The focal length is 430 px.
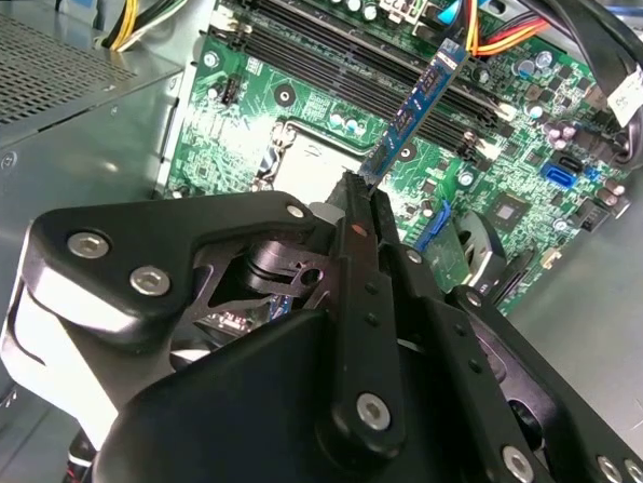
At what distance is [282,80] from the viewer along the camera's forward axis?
9.07 inches

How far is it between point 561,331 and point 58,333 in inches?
10.14

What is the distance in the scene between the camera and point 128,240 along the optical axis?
7.8 cm

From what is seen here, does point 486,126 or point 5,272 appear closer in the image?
point 5,272

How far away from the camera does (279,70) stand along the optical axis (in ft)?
0.74

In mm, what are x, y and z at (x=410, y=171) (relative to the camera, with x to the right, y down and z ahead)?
(52, -41, 249)

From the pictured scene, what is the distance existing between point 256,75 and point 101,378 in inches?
7.82

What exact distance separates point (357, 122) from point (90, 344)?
19.7 cm

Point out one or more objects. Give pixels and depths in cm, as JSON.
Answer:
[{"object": "motherboard", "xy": [309, 126], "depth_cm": 24.0}]

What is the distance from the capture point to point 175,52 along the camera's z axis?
238 mm

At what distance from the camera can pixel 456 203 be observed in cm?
25.6

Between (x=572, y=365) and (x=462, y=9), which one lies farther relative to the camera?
(x=572, y=365)

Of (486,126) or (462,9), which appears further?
(486,126)

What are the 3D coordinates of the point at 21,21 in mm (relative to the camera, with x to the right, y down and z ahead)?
(-144, -106, 203)

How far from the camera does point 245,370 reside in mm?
71

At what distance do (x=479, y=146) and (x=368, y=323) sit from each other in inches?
6.64

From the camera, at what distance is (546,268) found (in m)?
0.27

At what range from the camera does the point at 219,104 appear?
0.789ft
